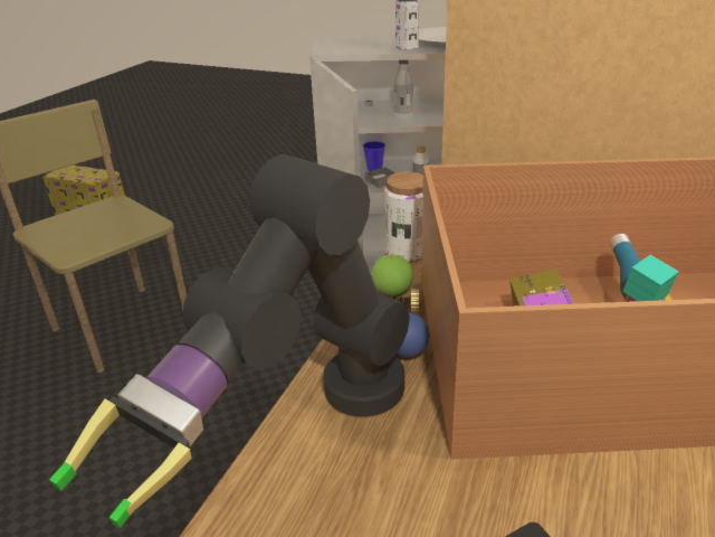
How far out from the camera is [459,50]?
137.7cm

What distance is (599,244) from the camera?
3.448 ft

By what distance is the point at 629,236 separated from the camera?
3.422ft

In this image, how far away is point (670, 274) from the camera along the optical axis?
2.687 ft

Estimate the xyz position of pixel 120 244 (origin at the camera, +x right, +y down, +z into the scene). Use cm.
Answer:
(-83.6, -8.5, 226.4)

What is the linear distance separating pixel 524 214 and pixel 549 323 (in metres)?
0.40

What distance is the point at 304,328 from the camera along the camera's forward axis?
2.56m

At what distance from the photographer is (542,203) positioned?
3.313ft

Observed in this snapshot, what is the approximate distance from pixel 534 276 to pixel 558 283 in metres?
0.04

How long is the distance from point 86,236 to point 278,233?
1.91 m

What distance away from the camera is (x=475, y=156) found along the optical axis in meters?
1.49

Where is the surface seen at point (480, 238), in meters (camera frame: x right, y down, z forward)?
(0.209, -0.050, 1.045)

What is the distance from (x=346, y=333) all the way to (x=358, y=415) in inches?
4.84

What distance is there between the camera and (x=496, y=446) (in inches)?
29.45

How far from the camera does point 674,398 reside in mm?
710

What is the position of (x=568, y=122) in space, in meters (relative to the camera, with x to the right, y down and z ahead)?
(0.467, -0.324, 1.361)

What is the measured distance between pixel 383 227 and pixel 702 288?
1.37 m
